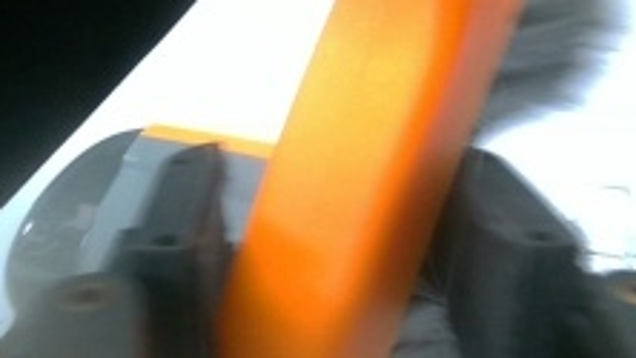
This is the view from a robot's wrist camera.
(1) Any idea how far the handle at x=382, y=144 is from point x=64, y=201? Round it.
Solution: 32 cm.
(2) What is the distance between the camera and the handle at x=382, y=144? Round it.
Solution: 9 cm.
(3) Point x=124, y=221 and point x=173, y=61: distance? Round it.
Solution: 16 cm.
